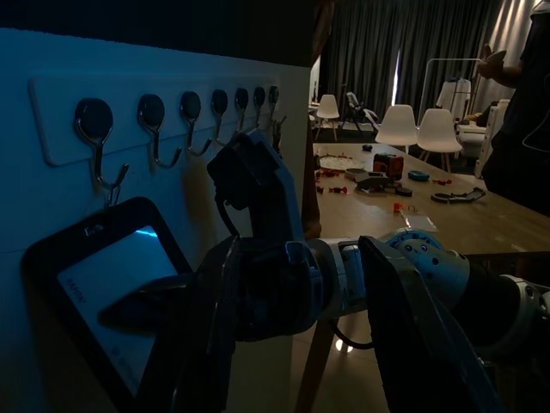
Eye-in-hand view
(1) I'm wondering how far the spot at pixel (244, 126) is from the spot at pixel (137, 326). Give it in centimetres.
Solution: Roughly 21.3 centimetres
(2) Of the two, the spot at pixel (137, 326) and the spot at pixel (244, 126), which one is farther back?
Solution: The spot at pixel (244, 126)
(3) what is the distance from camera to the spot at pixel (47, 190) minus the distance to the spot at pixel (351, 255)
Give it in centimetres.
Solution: Roughly -8.5 centimetres
